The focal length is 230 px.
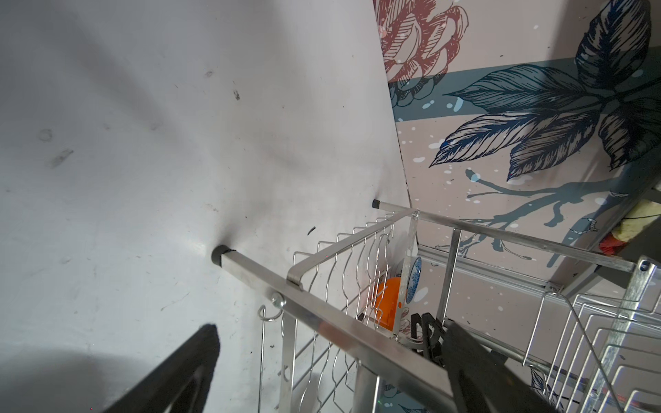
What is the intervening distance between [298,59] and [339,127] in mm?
98

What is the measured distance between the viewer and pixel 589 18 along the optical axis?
28.1 centimetres

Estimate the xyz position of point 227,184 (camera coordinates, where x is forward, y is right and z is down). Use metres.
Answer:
(0.193, -0.085, -0.013)

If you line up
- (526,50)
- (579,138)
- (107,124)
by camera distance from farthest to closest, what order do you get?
1. (579,138)
2. (526,50)
3. (107,124)

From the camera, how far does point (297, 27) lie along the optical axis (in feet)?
0.731

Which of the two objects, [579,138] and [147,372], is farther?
[579,138]

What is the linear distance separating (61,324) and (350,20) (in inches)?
14.27

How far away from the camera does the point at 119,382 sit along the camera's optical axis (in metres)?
0.155

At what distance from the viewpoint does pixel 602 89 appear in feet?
1.073

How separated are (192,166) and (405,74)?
0.401 m

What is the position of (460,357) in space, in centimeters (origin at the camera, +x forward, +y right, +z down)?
(8.2, 4.7, 5.2)

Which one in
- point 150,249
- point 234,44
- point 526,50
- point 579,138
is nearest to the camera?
point 150,249

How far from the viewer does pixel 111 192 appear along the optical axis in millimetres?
134

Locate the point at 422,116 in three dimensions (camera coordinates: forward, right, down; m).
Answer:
(0.481, 0.192, -0.164)

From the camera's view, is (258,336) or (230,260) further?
(258,336)

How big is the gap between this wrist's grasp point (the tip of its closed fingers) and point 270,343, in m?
0.220

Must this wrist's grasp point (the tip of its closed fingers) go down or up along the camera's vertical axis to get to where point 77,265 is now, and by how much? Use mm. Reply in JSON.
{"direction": "up", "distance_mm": 18}

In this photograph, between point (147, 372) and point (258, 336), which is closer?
point (147, 372)

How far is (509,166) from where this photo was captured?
0.487m

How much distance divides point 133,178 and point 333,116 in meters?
0.216

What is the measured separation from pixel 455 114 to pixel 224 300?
480 mm

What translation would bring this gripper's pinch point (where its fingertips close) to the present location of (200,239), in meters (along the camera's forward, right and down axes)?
(0.088, -0.100, -0.023)

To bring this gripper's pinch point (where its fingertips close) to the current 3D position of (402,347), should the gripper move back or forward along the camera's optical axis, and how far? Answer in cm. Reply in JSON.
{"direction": "forward", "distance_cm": 3.6}

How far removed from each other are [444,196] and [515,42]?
1.229 ft

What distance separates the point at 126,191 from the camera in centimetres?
14.0

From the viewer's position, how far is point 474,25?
333 millimetres

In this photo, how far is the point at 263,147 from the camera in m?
0.215
